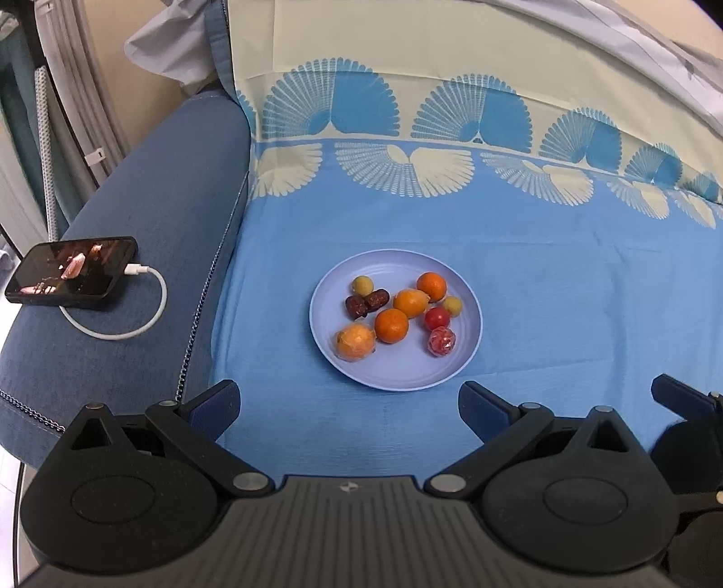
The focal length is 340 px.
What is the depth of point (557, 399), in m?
0.320
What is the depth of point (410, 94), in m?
0.551
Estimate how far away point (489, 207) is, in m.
0.531
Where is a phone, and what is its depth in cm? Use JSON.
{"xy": [79, 272], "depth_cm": 22.6}
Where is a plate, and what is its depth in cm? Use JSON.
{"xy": [402, 366], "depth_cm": 35.8}
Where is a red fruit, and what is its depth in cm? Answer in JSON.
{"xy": [443, 339], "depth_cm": 35.1}
